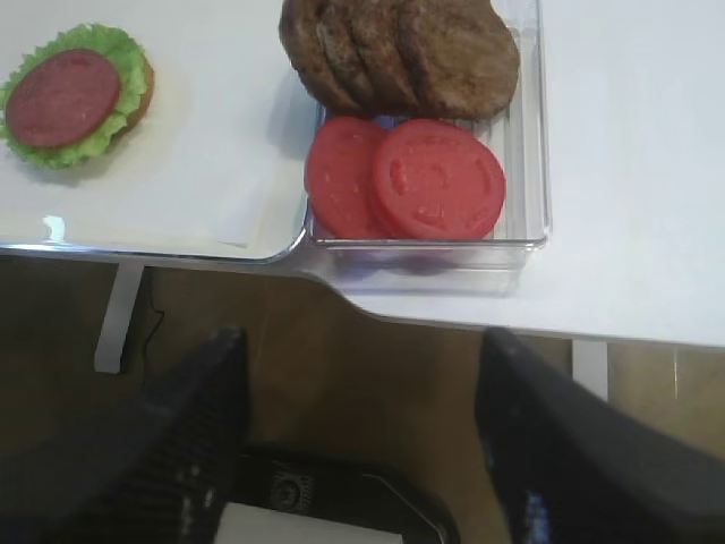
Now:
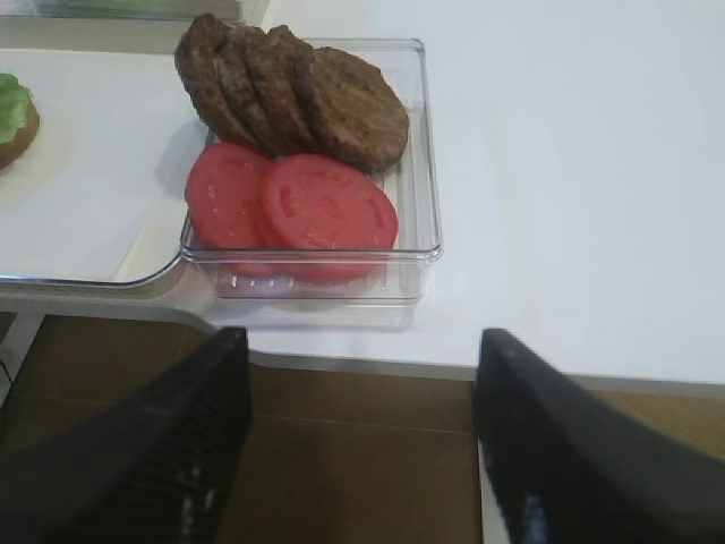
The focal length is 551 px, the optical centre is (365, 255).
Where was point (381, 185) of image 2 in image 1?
[488, 136]
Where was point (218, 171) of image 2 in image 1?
[331, 153]
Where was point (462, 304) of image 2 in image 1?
[568, 268]
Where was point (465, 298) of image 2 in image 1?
[571, 262]
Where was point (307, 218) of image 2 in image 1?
[417, 194]
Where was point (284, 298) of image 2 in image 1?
[398, 263]
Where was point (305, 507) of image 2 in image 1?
[408, 354]
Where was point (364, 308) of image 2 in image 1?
[471, 273]
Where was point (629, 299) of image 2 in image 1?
out of view
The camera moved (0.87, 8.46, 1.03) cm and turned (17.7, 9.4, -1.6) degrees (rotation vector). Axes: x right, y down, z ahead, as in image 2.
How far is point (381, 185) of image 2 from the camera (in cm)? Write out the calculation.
In image 1: (488, 136)
Lens distortion: small
Without the rotation = (488, 136) rotated by (-17.7, -9.4, 1.6) degrees = (394, 311)
Disparity in y = 311 - 185 = 126 px
Pixels from centre = 311 - 255 = 56 px
Depth = (focal length * move down - pixels from centre * move ahead) / disparity = (551 * 8.46 - 56 * 1.03) / 126 = (4661.46 - 57.68) / 126 = 4603.78 / 126 = 36.5 cm
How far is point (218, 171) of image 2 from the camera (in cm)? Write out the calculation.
In image 1: (331, 153)
Lens distortion: small
Without the rotation = (331, 153) rotated by (-17.7, -9.4, 1.6) degrees = (239, 322)
Disparity in y = 322 - 171 = 151 px
Pixels from centre = 322 - 255 = 67 px
Depth = (focal length * move down - pixels from centre * move ahead) / disparity = (551 * 8.46 - 67 * 1.03) / 151 = (4661.46 - 69.01) / 151 = 4592.45 / 151 = 30.4 cm
